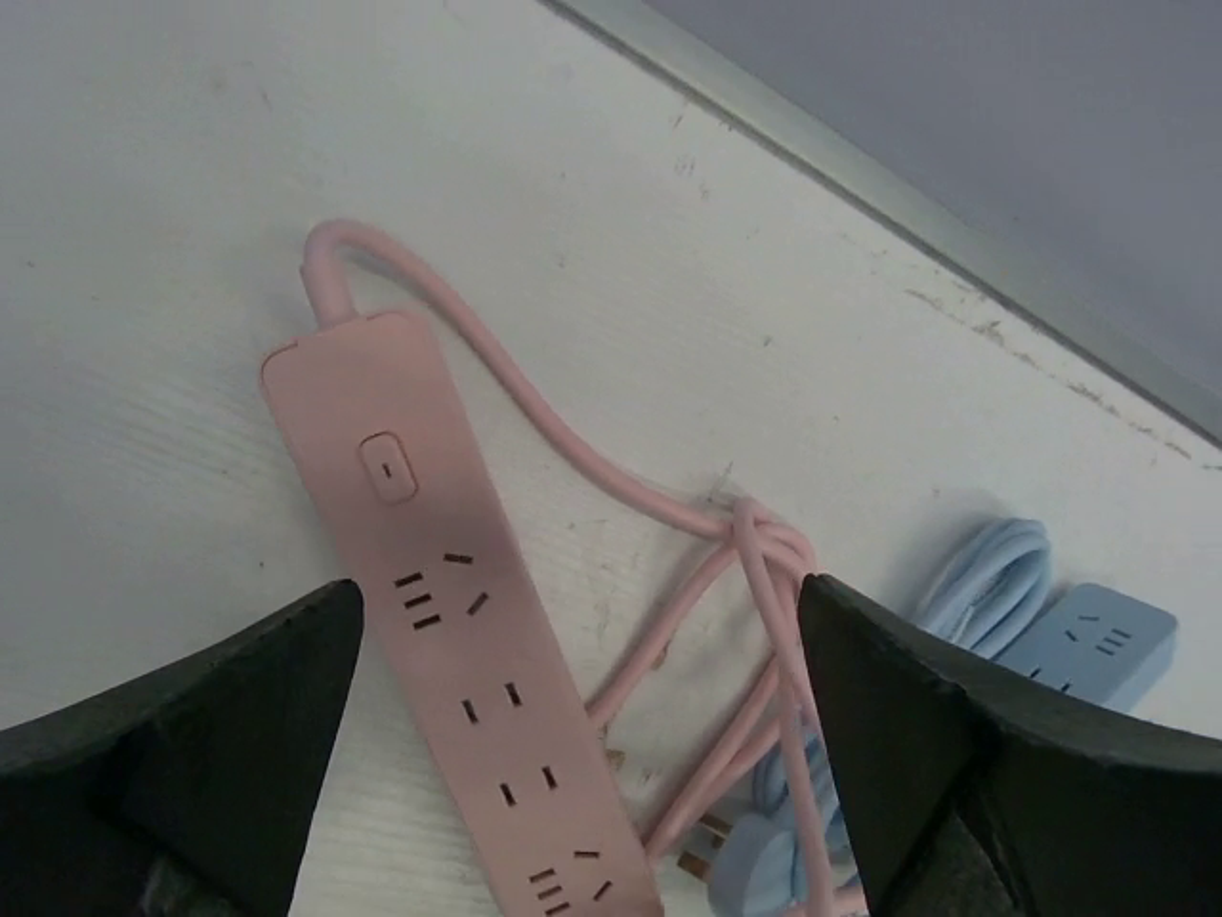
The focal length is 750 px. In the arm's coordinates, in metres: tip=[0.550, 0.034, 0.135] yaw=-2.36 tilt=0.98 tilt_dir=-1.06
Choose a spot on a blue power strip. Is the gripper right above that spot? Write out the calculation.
Blue power strip: pixel (1098, 640)
Going straight down, the gripper lands at: (474, 562)
Offset right in the image ≈ 0.274 m
Offset up in the image ≈ -0.038 m
Image right, in the arm's axes = (cos(yaw), sin(yaw)) = (cos(-2.36), sin(-2.36)) = (-0.710, -0.704)
Image up, in the arm's axes = (-sin(yaw), cos(yaw)) = (0.704, -0.710)
Move = offset right × image right + offset up × image up = 0.274 × (-0.710, -0.704) + (-0.038) × (0.704, -0.710) = (-0.221, -0.166) m
New position = tip + move = (0.550, 0.034) + (-0.221, -0.166) = (0.329, -0.132) m
Length of the move = √((-0.221)² + (-0.166)²) = 0.276 m
Lined up (within 0.02 m)? 0.276 ≥ 0.02, so no
